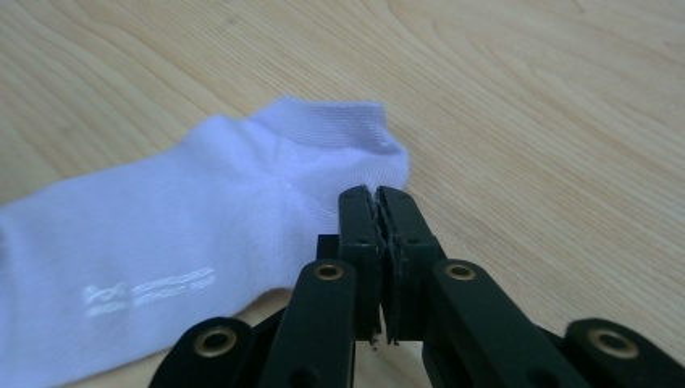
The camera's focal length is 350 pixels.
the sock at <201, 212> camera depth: 12 centimetres
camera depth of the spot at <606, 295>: 11 centimetres
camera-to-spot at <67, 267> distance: 12 centimetres
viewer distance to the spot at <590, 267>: 11 centimetres
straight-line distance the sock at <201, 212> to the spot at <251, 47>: 11 centimetres
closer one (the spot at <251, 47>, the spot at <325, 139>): the spot at <325, 139>
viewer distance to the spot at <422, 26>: 18 centimetres
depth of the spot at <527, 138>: 14 centimetres
